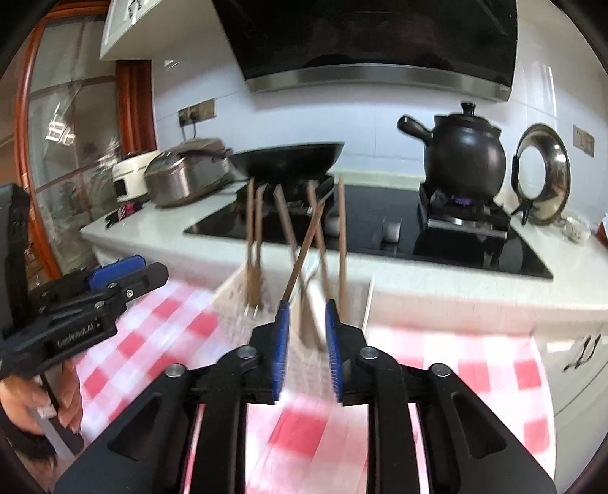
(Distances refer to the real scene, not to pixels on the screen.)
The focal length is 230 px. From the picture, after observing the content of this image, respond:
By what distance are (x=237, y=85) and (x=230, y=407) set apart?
3.483ft

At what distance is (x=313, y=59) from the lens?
0.544 meters

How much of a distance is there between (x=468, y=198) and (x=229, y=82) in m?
0.979

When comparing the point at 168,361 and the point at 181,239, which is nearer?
the point at 168,361

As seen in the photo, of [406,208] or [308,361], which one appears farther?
[406,208]

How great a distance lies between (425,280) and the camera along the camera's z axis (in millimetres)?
299

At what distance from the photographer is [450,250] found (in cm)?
35.8

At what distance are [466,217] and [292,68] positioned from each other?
26.30 inches

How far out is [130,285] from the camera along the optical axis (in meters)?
0.128

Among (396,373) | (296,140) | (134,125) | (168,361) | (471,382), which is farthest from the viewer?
(134,125)

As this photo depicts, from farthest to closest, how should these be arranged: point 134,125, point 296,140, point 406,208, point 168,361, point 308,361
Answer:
1. point 134,125
2. point 296,140
3. point 406,208
4. point 168,361
5. point 308,361

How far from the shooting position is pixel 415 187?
70.5 centimetres

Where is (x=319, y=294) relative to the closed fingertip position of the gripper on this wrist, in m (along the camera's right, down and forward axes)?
(0.014, 0.009, 0.116)

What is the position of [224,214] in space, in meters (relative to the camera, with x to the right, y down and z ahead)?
(-0.205, -0.094, 0.569)

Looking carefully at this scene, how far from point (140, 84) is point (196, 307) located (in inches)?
53.91

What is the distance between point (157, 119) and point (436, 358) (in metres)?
1.538

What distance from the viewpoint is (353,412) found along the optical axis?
23.2 centimetres

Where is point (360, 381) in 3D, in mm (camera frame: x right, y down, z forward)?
(20, 47, 73)

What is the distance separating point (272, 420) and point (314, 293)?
0.167 metres

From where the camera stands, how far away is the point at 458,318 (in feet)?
0.917

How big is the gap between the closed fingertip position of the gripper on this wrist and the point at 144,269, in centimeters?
12.3

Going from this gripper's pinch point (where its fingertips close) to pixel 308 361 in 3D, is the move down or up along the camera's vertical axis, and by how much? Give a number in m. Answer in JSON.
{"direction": "down", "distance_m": 0.068}

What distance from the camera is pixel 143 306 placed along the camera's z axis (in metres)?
0.418

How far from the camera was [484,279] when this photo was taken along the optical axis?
282 mm

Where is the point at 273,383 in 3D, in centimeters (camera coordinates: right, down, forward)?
(-1.1, 4.6, 7.2)

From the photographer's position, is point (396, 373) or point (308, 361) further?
point (308, 361)

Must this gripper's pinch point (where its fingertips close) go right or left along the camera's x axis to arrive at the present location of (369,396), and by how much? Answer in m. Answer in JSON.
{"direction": "right", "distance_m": 0.021}
